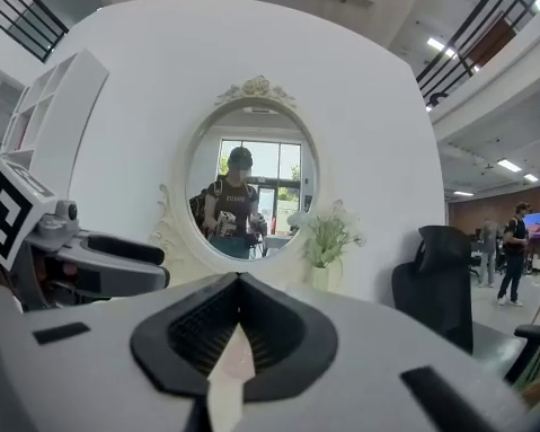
- Give the depth of the spot at pixel <125, 193> relative to the camera. (in cm)
= 52.7
- does the spot at pixel <123, 211> sit further than 80 centimetres away from the lens
Return a boolean.
= False
- camera to the spot at pixel <131, 142> distance pls
(in cm)
= 52.7
- Checking: how far is the spot at pixel <394, 160> from my camera right now? (in cm)
= 58.6
- What distance separates the spot at pixel <339, 124> from the camera? (in cm)
= 55.9
- What's the depth of the spot at pixel <227, 50> in this frame? (in cm)
= 53.8
- Find the distance between the spot at pixel <244, 44> and the camera. (in cm)
= 54.2
- Estimate the distance that separates the spot at pixel <244, 44> and the spot at pixel <125, 193>. (in cm)
= 85.3
